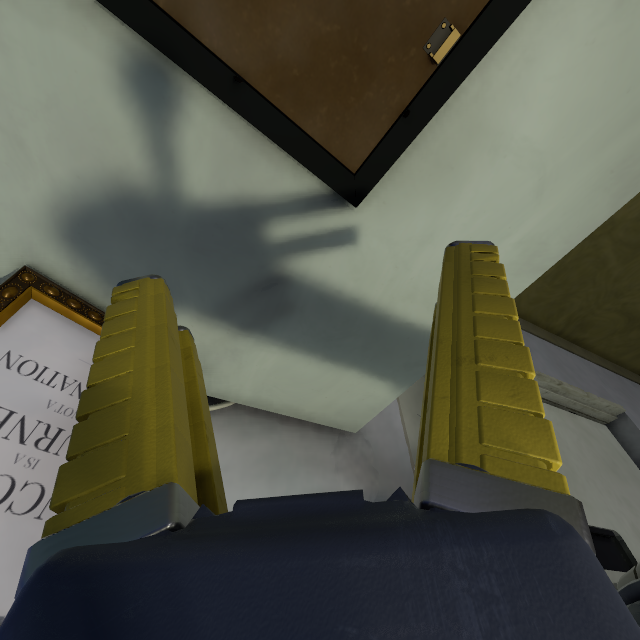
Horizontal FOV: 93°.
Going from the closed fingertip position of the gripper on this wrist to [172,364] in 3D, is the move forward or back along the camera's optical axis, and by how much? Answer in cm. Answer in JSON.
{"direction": "back", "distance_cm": 5.5}

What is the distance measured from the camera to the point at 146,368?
0.284ft

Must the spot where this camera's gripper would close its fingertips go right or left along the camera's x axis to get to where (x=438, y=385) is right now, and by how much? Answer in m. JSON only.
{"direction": "right", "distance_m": 0.035}

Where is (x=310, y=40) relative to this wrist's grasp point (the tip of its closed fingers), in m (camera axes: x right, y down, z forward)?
(0.001, -0.140, 0.016)

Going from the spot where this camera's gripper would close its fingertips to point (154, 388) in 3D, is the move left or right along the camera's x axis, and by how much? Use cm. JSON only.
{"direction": "left", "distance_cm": 3.9}

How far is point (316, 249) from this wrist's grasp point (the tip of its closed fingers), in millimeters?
126

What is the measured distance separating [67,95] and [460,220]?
11.22 inches

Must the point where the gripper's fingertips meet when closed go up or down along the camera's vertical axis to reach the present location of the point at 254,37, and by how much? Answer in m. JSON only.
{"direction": "up", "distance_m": 0.141}

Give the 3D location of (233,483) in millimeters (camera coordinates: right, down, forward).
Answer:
(-104, 197, 361)

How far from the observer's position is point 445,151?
8.31 inches

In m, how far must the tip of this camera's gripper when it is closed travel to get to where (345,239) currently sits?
0.126

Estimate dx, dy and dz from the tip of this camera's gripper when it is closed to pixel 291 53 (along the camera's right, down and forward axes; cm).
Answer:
(-1.0, -13.6, 2.0)

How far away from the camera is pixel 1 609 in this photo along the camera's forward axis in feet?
0.671

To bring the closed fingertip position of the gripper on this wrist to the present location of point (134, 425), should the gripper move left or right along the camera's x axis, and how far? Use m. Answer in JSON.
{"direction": "left", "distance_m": 0.038}

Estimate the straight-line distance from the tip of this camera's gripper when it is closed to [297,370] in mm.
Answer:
239

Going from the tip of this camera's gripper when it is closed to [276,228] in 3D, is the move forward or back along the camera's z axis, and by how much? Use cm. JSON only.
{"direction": "forward", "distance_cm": 10.2}

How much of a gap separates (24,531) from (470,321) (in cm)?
33.5

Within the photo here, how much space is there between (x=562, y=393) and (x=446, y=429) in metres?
1.322

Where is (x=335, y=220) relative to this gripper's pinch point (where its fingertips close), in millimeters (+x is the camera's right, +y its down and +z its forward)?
(18, -70, 98)

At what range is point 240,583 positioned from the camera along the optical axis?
0.043 m
